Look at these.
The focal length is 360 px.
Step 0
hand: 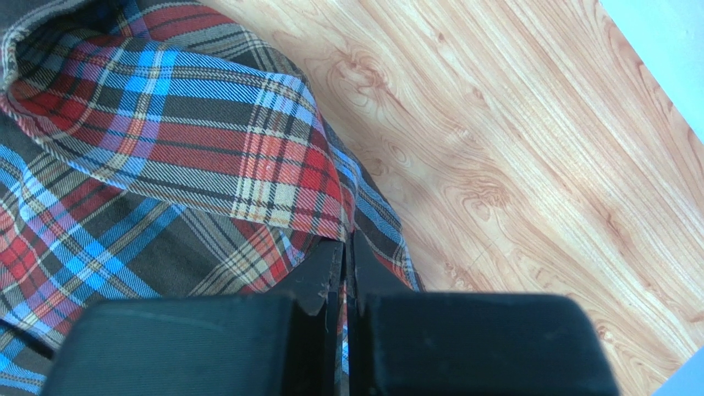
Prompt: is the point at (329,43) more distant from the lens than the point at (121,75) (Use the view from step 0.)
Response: Yes

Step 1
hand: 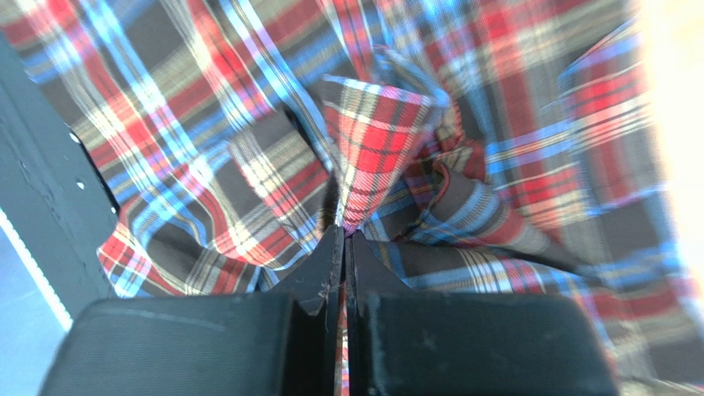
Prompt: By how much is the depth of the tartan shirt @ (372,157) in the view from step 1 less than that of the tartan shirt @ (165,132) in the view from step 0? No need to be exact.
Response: 2 inches

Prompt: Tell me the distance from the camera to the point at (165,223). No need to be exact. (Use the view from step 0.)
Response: ~9 inches

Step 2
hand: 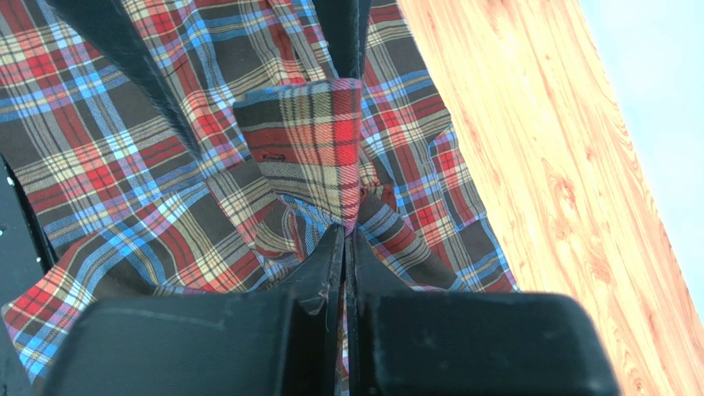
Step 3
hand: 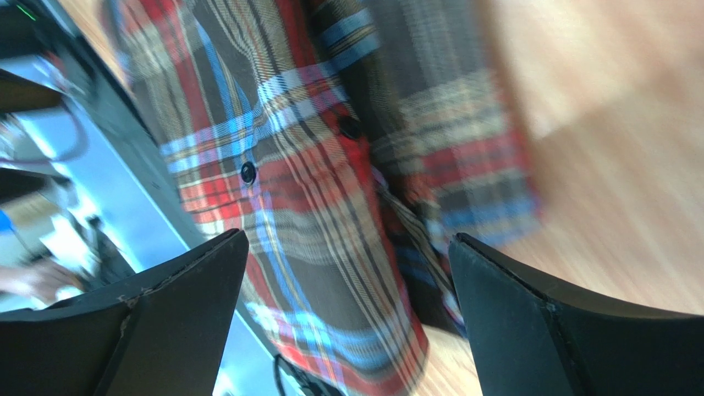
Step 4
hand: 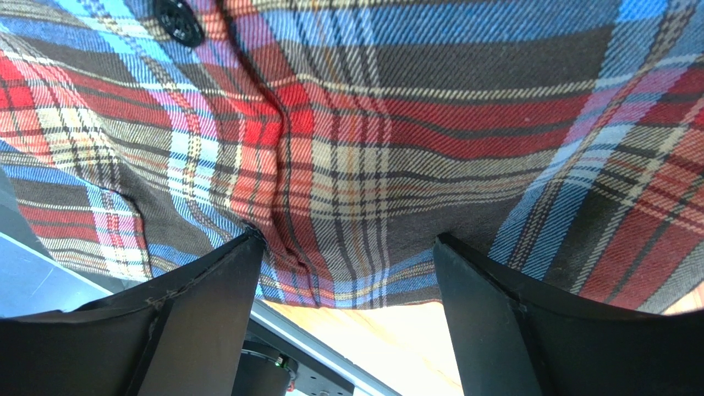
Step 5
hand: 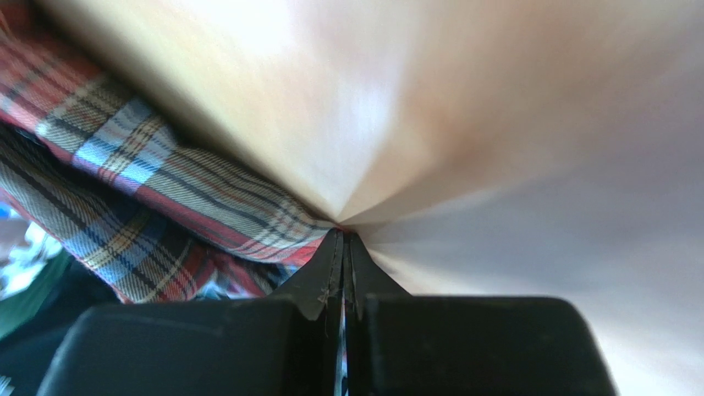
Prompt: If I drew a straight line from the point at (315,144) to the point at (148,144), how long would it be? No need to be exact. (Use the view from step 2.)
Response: ~11 inches

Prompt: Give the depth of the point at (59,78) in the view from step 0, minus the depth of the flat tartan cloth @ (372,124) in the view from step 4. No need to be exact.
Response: 4 inches

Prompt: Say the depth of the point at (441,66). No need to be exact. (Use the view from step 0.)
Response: ~9 inches

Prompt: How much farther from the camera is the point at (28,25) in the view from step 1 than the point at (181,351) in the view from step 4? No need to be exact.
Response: 8 inches

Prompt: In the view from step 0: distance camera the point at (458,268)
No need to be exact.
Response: ~10 inches

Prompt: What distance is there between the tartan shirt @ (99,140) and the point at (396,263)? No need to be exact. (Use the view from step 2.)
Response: ~12 inches

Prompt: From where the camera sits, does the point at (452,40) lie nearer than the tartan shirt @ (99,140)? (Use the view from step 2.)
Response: No

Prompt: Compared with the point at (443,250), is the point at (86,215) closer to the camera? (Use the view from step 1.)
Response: No

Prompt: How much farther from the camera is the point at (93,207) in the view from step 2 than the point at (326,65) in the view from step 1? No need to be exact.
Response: 2 inches

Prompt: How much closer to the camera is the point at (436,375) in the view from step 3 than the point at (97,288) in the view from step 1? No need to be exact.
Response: 3 inches

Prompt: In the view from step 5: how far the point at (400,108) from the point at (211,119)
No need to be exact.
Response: ~3 inches

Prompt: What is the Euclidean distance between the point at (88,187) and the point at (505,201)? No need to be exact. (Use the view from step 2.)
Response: ~18 inches

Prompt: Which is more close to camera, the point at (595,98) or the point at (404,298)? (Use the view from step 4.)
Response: The point at (595,98)

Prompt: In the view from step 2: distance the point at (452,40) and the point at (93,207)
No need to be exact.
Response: ~17 inches

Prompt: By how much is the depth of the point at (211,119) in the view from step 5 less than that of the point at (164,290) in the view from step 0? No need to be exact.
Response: 4 inches

